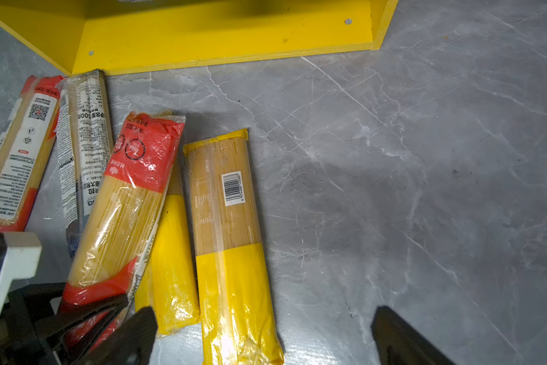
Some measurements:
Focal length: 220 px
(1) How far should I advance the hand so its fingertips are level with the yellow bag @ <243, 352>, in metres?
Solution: 0.068 m
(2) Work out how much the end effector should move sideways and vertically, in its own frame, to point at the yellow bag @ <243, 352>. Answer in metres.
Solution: 0.018 m to the left / 0.148 m down
